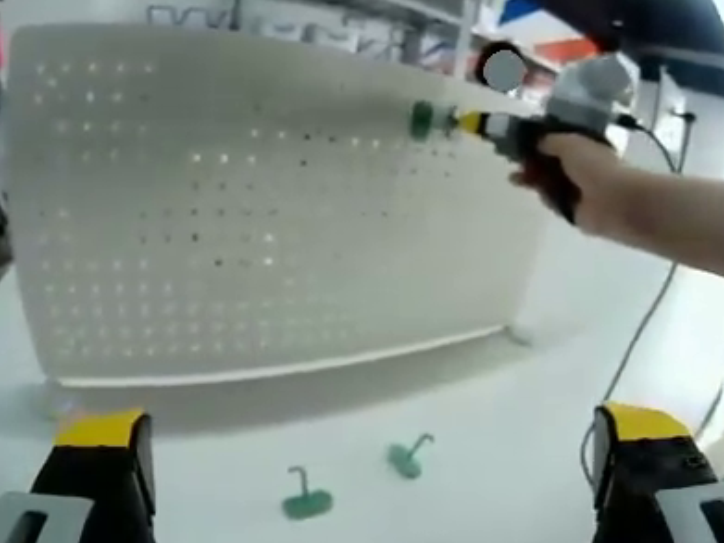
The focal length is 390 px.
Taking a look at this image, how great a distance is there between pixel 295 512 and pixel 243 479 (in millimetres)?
59

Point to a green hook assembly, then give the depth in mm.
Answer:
[421, 121], 404 mm

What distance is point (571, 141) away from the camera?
0.934 ft

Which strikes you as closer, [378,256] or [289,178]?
[289,178]

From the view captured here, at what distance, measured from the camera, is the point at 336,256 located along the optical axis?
43.2 cm

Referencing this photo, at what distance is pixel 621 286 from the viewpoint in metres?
0.939

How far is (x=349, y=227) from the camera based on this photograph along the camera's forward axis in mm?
423

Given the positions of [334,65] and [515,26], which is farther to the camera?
[515,26]

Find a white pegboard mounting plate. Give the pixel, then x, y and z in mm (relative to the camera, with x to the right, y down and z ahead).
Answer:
(252, 214), at (-106, -54, 368)

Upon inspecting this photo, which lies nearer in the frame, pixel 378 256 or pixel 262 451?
pixel 262 451

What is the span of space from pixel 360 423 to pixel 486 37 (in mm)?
3038

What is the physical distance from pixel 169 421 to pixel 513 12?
13.575ft

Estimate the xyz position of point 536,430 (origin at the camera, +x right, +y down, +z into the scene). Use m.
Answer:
(0.213, 0.203, 0.428)

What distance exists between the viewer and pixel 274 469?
0.337m

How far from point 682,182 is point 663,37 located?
4785 mm

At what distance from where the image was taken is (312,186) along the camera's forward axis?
38.3 centimetres

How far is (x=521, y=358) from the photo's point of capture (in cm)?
57.8

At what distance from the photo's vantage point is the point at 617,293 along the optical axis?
0.884m

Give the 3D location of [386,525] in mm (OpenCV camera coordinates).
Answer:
(20, 228, 299)
